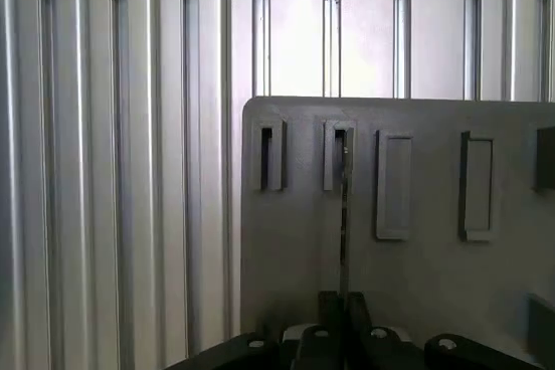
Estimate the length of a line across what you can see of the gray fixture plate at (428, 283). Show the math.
Actual size ≈ 13.3 cm
Edges: (423, 341), (431, 100)
Size in pixels = √((431 − 423)² + (341 − 100)²) = 241 px
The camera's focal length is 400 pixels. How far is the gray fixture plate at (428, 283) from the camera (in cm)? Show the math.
Depth = focal length × actual size / size in pixels = 400 × 13.3 / 241 = 22.1 cm
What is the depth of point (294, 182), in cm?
21.6
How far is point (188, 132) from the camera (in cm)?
22.5
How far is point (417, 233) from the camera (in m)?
0.22
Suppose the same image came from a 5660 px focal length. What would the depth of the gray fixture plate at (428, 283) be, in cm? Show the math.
Depth = focal length × actual size / size in pixels = 5660 × 13.3 / 241 = 312.4 cm
